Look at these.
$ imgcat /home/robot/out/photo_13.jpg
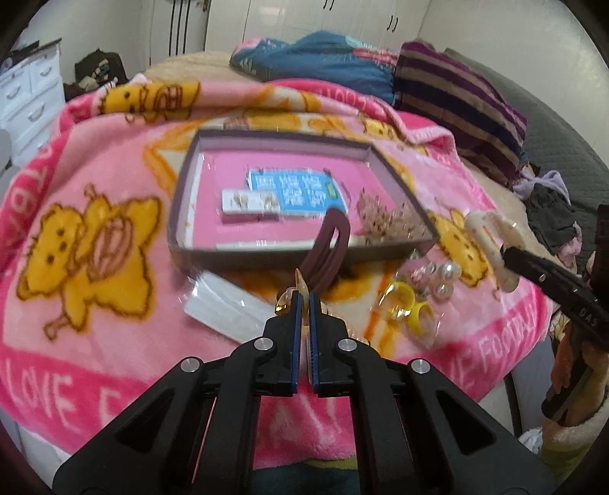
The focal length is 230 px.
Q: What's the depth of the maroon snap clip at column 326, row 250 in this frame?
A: The camera is 19.3 cm from the maroon snap clip at column 326, row 250.
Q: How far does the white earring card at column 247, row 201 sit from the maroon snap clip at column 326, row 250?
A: It comes to 11.5 cm.
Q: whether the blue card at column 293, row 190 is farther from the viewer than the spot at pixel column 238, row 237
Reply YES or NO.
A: YES.
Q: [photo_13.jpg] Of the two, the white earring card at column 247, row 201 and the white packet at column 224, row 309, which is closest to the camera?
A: Closer: the white packet
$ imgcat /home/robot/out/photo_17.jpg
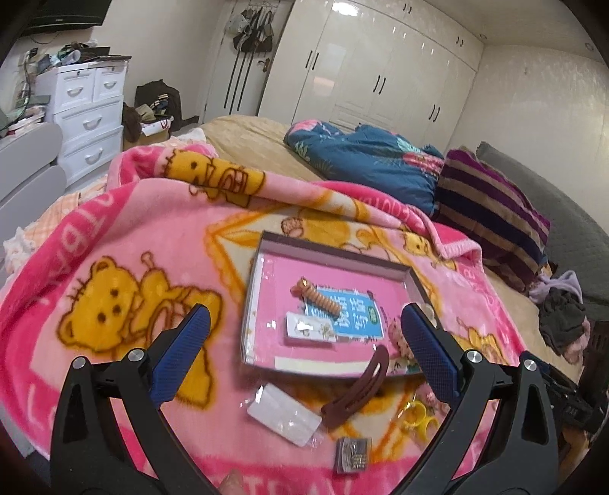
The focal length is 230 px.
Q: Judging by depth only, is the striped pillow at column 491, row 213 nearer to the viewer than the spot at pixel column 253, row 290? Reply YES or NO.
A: NO.
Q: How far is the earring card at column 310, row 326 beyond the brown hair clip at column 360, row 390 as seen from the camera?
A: 7.8 cm.
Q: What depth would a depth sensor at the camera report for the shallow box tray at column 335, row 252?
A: I'd say 41.2 cm.
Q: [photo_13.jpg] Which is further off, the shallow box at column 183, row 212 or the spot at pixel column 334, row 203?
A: I'd go with the spot at pixel column 334, row 203.
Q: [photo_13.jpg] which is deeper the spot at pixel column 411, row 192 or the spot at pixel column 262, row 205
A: The spot at pixel column 411, row 192, it's more distant.
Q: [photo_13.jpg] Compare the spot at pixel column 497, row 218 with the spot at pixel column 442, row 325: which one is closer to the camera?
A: It's the spot at pixel column 497, row 218.
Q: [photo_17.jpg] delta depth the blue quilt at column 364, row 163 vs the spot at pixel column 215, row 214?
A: About 29.2 cm further away.
